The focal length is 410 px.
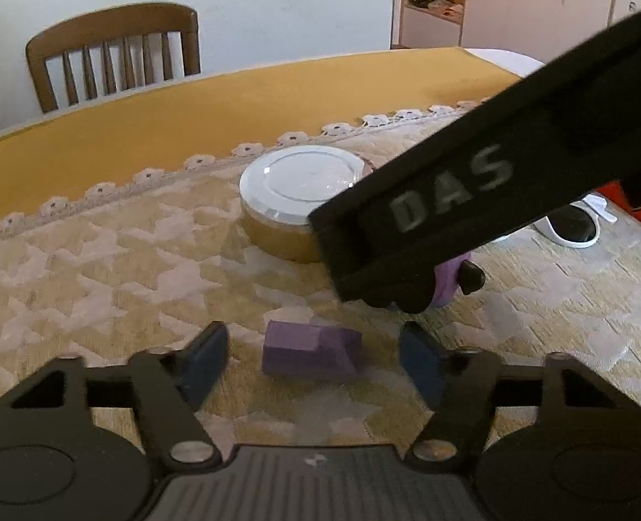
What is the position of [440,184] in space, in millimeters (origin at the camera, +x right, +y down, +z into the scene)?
(20, -13, 68)

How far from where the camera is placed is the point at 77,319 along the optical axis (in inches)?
6.71

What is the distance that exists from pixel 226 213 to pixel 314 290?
0.245ft

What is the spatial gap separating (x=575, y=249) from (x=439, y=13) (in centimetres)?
277.4

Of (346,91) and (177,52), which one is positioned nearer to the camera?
(346,91)

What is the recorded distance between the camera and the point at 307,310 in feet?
0.592

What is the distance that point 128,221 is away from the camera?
0.731 ft

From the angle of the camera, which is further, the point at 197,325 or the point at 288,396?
the point at 197,325

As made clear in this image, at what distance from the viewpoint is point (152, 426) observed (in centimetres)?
6.8

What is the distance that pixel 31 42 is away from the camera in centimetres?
69.2

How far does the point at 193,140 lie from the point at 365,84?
0.182m

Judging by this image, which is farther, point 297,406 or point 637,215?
point 637,215

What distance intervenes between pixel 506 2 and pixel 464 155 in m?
2.496

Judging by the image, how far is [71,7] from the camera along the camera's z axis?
0.717 meters

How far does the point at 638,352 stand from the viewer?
15.6 centimetres

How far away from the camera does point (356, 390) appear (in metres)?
0.152

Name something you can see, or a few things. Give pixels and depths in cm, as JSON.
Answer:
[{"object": "desk", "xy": [42, 294], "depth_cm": 18.0}, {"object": "purple block", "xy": [310, 352], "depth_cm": 14.7}, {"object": "purple spiky toy", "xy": [451, 280], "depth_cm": 15.6}, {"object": "round white-lidded tin", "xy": [302, 194], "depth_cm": 20.1}]

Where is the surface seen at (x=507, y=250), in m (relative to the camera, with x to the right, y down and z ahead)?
(0.101, -0.004, 0.209)
